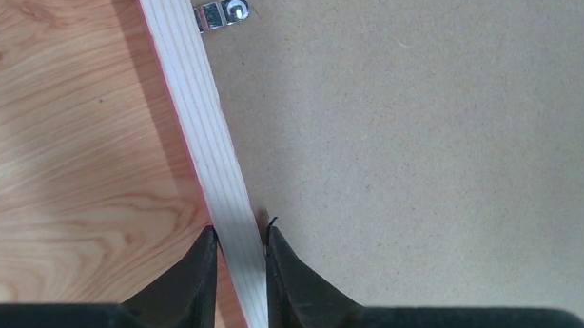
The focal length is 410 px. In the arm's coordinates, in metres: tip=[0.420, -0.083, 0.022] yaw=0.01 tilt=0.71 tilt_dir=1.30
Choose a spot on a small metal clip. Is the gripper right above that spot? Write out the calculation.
Small metal clip: pixel (214, 13)
Going straight down, the gripper lands at: (244, 233)
Offset right in the image ~ -0.011 m
Offset up in the image ~ 0.074 m
Image right, in the arm's axes = (cos(yaw), sin(yaw)) = (cos(0.01), sin(0.01)) = (1.000, 0.010)
Image up, in the arm's axes = (-sin(yaw), cos(yaw)) = (-0.010, 1.000)
Move = offset right * image right + offset up * image up = -0.011 * (1.000, 0.010) + 0.074 * (-0.010, 1.000) = (-0.012, 0.074) m
Target = tip + move = (0.420, -0.083) + (-0.012, 0.074) = (0.408, -0.009) m
Length of the move = sqrt((-0.012)**2 + 0.074**2) = 0.075 m
Lined up (within 0.02 m)? 0.075 >= 0.02, so no
